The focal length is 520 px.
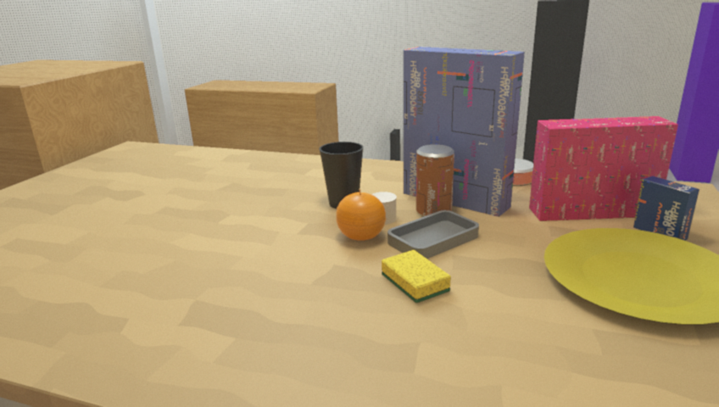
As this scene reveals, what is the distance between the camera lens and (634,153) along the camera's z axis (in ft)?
2.84

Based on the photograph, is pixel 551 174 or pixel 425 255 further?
pixel 551 174

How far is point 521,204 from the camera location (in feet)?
3.22

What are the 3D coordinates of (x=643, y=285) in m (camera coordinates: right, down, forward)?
(0.387, 0.112, 0.705)

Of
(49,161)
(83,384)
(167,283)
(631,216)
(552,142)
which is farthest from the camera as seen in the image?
(49,161)

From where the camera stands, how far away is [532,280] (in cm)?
73.4

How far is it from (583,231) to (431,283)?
0.31 metres

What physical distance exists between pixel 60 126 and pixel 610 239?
1292 millimetres

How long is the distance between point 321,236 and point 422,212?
0.625 feet

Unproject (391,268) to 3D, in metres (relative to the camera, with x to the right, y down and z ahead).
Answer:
(0.045, 0.092, 0.729)

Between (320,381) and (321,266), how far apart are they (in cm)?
24.9

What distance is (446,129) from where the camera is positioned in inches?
36.99

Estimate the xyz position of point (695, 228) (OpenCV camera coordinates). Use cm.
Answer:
(56.3, 4.2, 86.6)

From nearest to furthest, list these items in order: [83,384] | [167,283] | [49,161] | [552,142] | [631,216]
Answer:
[83,384], [167,283], [552,142], [631,216], [49,161]

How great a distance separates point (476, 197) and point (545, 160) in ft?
0.45

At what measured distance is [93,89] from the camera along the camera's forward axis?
4.627 ft

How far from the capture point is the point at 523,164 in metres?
1.08

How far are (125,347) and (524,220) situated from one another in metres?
0.66

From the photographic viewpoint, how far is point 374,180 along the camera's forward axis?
113.1 cm

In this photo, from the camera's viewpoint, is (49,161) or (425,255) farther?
(49,161)

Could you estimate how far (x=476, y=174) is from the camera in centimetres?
93.2

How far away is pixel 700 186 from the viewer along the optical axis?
3.404 feet
